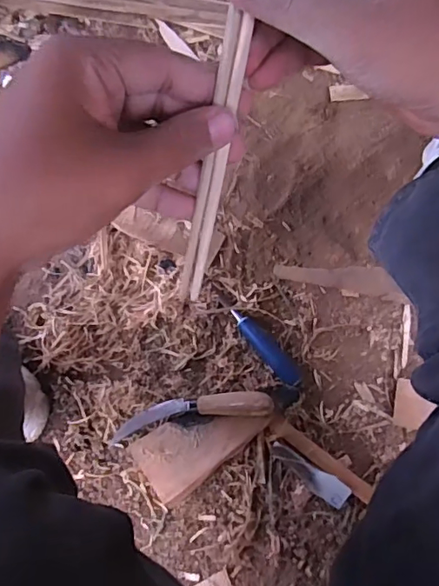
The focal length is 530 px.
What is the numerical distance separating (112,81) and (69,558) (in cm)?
30.8

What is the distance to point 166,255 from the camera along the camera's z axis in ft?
2.43

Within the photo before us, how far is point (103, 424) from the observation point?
67.8 centimetres

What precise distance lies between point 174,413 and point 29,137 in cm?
50.7

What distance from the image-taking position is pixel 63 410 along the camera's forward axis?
2.281ft

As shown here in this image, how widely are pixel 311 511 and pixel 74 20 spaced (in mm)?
841

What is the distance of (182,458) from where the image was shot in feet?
2.10

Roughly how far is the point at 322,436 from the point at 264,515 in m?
0.12

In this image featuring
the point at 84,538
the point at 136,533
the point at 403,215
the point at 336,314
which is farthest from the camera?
the point at 336,314

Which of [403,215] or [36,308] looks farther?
[36,308]

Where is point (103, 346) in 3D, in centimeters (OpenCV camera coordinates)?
(-15.7, 7.2, 72.1)

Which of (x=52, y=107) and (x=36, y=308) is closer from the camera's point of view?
(x=52, y=107)

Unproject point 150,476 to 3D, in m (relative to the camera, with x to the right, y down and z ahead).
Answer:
(-0.081, 0.218, 0.637)

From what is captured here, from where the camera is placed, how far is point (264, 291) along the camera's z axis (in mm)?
727

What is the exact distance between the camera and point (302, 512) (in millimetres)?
623

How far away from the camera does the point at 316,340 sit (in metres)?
0.70

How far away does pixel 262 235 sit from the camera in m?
0.76

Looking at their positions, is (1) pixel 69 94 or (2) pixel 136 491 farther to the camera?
(2) pixel 136 491

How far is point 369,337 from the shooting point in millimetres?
698

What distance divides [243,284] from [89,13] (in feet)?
1.78

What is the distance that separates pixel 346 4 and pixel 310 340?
532 mm

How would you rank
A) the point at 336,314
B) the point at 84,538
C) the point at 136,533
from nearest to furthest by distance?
the point at 84,538 → the point at 136,533 → the point at 336,314

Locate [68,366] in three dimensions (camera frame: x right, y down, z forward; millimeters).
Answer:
(-201, 98, 713)
